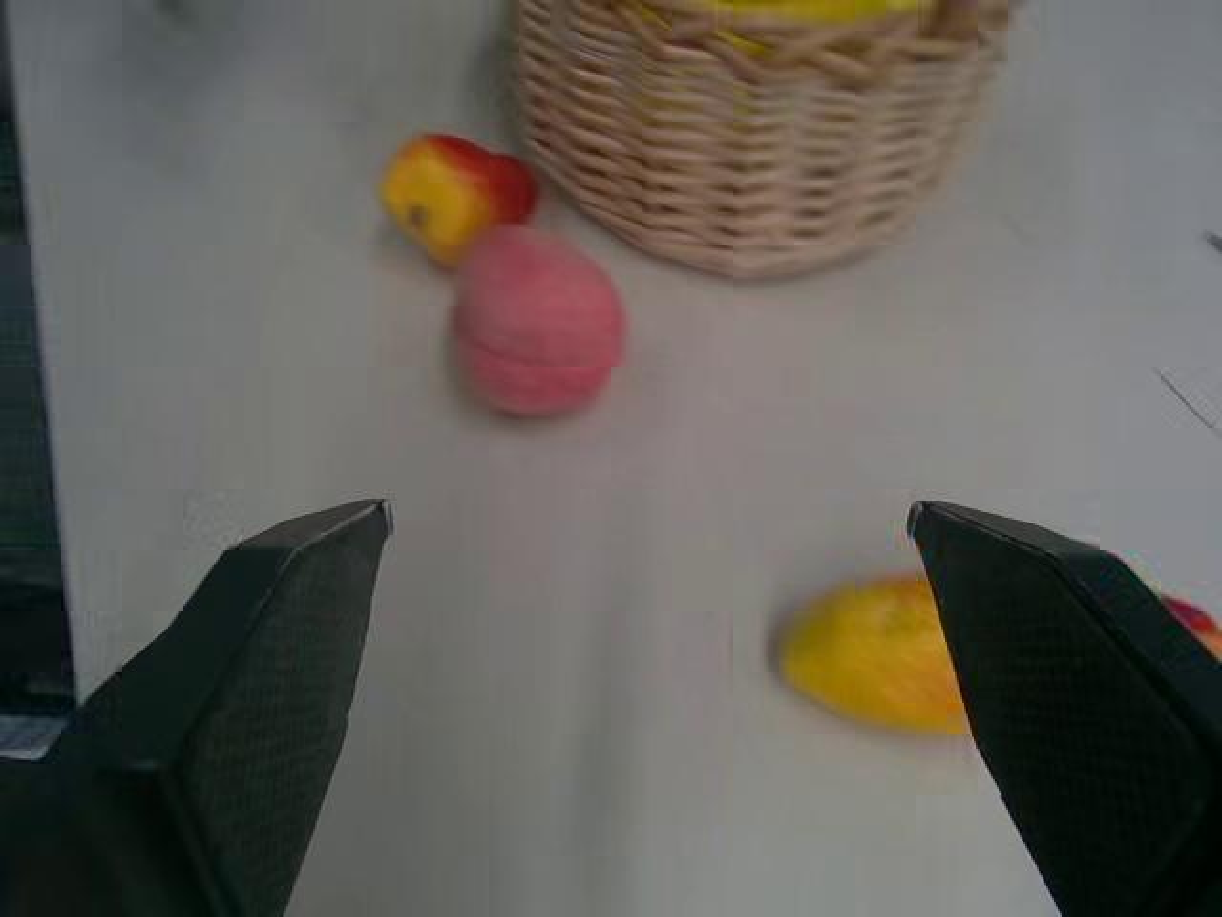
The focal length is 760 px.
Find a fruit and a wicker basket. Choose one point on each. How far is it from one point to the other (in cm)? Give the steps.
Fruit: pixel (447, 190), depth ≈ 27.1 cm
Wicker basket: pixel (745, 148), depth ≈ 25.9 cm
Offset in the image plane ≈ 10.5 cm
Depth offset = 27.1 − 25.9 = 1.2 cm
Total distance = √(offset in the image plane² + depth offset²) = √(10.5² + 1.2²) = 10.6 cm
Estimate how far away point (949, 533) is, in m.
0.094
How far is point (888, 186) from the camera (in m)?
0.279
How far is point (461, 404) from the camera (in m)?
0.278
